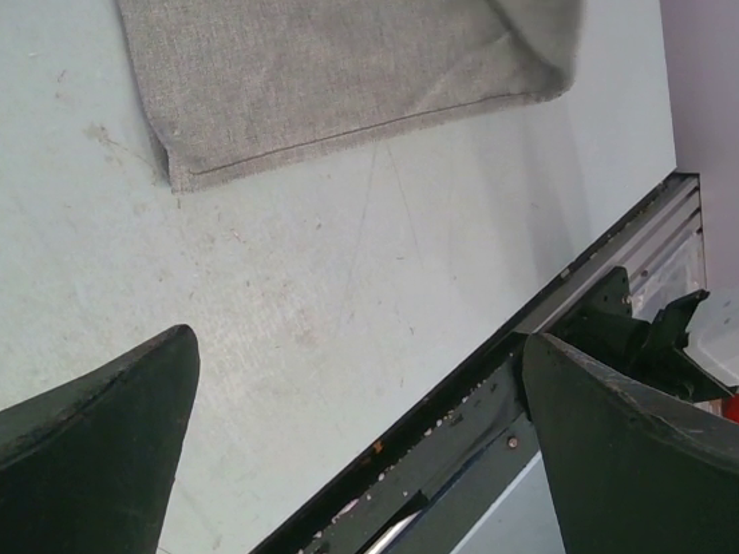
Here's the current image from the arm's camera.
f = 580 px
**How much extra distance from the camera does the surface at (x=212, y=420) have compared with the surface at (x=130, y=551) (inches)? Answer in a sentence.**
The front-to-back separation from the surface at (x=130, y=551) back to the surface at (x=212, y=420) is 9.1 inches.

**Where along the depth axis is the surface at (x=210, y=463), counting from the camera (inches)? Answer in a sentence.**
The z-distance from the camera to the surface at (x=210, y=463) is 13.5 inches.

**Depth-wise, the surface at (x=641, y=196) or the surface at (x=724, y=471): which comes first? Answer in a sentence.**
Of the surface at (x=641, y=196) and the surface at (x=724, y=471), the one in front from the camera's view is the surface at (x=724, y=471).

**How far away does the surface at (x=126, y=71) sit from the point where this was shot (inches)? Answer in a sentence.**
From the lens, the surface at (x=126, y=71) is about 11.2 inches away.

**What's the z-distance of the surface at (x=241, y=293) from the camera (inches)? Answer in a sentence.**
The estimated depth of the surface at (x=241, y=293) from the camera is 13.4 inches.

